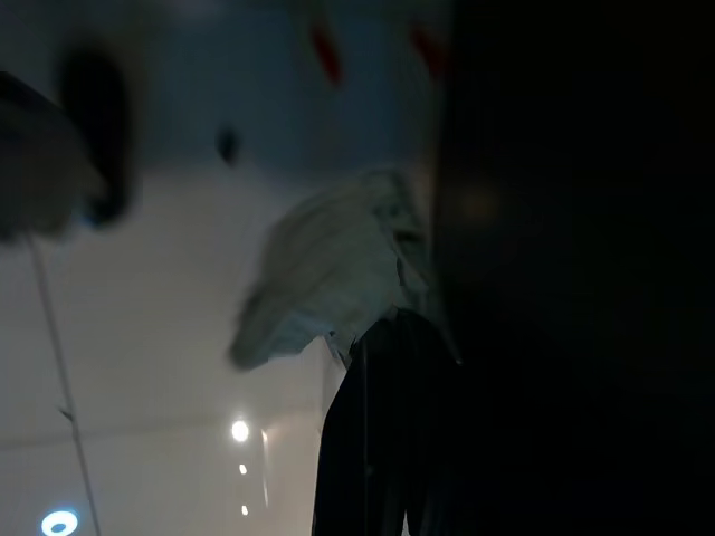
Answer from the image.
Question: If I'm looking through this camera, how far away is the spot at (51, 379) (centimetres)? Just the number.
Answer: 64.8

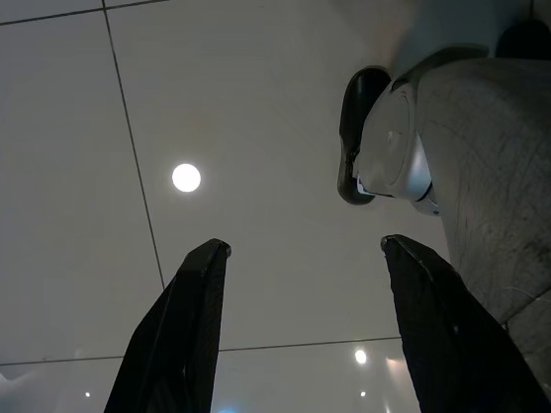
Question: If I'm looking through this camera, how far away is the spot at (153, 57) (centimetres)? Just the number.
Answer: 58.3

